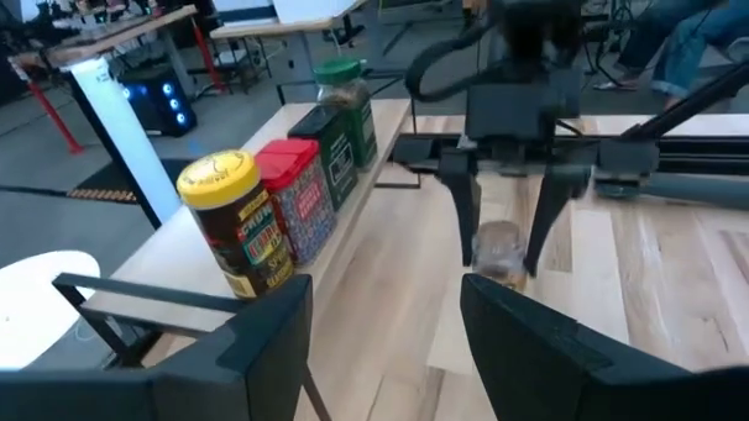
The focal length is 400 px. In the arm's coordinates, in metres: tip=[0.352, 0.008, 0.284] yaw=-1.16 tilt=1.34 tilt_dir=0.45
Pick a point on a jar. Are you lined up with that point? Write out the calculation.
Jar: pixel (499, 247)
Spot straight below the gripper: below the image
Gap right in the image ~ 0.080 m
Gap up in the image ~ 0.167 m
Image right, in the arm's axes = (cos(yaw), sin(yaw)) = (cos(-1.16), sin(-1.16)) = (0.399, -0.917)
Image up, in the arm's axes = (-sin(yaw), cos(yaw)) = (0.917, 0.399)
Move = gap right * image right + gap up * image up = 0.080 * (0.399, -0.917) + 0.167 * (0.917, 0.399) = (0.185, -0.007) m
New position = tip + move = (0.352, 0.008) + (0.185, -0.007) = (0.537, 0.001) m
Length of the move = sqrt(0.185**2 + (-0.007)**2) = 0.185 m
Lined up (within 0.02 m)? 0.185 >= 0.02, so no
